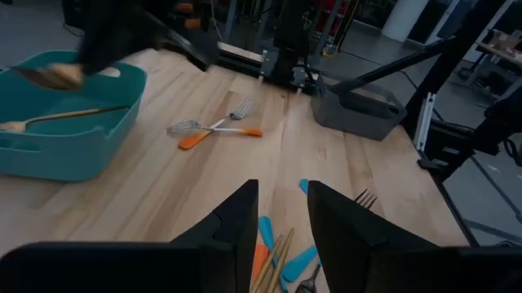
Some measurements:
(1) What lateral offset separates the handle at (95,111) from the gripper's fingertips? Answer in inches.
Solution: Left by 10.5in
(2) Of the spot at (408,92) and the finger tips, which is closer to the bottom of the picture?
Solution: The finger tips
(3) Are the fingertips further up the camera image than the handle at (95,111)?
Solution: No
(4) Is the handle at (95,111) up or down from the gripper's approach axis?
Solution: Down
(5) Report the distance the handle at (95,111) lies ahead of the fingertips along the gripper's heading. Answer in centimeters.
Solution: 29.6cm
